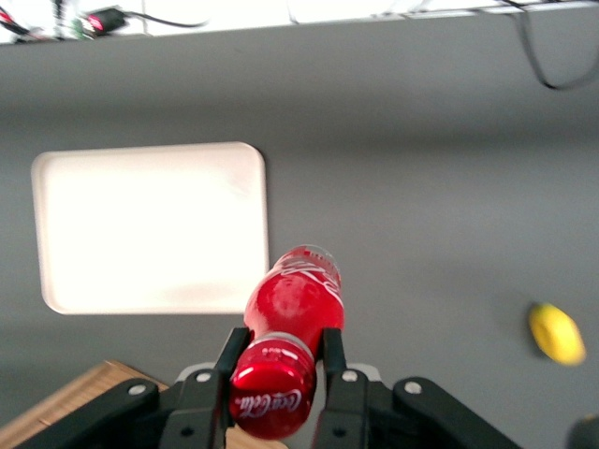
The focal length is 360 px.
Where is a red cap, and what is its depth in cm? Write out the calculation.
Location: (273, 381)
Edges: (232, 376), (312, 396)
Span in the image = √((312 - 232)² + (396 - 376)²) = 82 px
True span ≈ 2.7 cm
Depth = focal length · true span / span in the image = 360 · 2.7 / 82 = 11.9 cm
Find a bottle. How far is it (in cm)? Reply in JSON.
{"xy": [294, 303], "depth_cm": 15.8}
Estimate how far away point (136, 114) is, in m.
0.569
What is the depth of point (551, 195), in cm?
54.1
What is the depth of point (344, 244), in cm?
56.4
